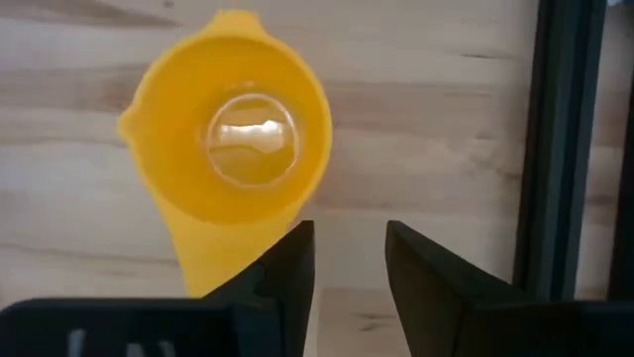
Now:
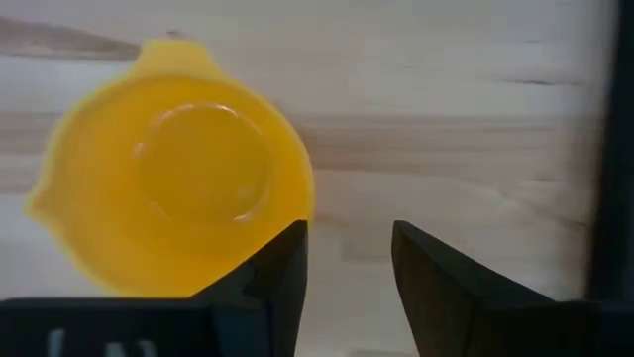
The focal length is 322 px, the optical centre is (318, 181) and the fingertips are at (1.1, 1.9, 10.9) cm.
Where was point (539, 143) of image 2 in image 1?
[481, 107]
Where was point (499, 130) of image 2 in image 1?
[449, 95]
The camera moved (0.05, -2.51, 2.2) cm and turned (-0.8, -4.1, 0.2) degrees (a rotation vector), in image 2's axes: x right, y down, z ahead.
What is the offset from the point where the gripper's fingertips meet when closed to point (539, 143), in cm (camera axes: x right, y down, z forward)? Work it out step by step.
Same point in image 1: (481, 107)
Lens distortion: small
Corrected for the turn = (481, 107) rotated by (0.8, 4.1, -0.2) degrees = (511, 99)
Shift in y = 99 - 143 = -44 px
Pixels from centre = 99 - 181 = -82 px
Depth = (focal length * move down - pixels from centre * move ahead) / shift = (322 * (-2.51) - (-82) * 2.2) / (-44) = (-808.22 - (-180.4)) / (-44) = -627.82 / (-44) = 14.3 cm
Right of the camera = (x - centre x) * depth / focal length = (539 - 318) * 14.3 / 322 = 9.8 cm
Down from the camera = (y - centre y) * depth / focal length = (143 - 181) * 14.3 / 322 = -1.7 cm
Offset = (right, down, depth) - fingertips = (9.8, -1.7, 14.3) - (1.1, 1.9, 10.9) = (8.7, -3.6, 3.4) cm
Is that point where the fingertips would close? no
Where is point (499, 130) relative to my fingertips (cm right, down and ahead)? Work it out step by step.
Same point in image 1: (449, 95)
Lens distortion: small
Corrected for the turn = (449, 95) rotated by (0.8, 4.1, -0.2) degrees = (477, 87)
Shift in y = 87 - 130 = -43 px
Pixels from centre = 87 - 181 = -94 px
Depth = (focal length * move down - pixels from centre * move ahead) / shift = (322 * (-2.51) - (-94) * 2.2) / (-43) = (-808.22 - (-206.8)) / (-43) = -601.42 / (-43) = 14.0 cm
Right of the camera = (x - centre x) * depth / focal length = (499 - 318) * 14.0 / 322 = 7.9 cm
Down from the camera = (y - centre y) * depth / focal length = (130 - 181) * 14.0 / 322 = -2.2 cm
Offset = (right, down, depth) - fingertips = (7.9, -2.2, 14.0) - (1.1, 1.9, 10.9) = (6.8, -4.1, 3.1) cm
Is that point where the fingertips would close? no
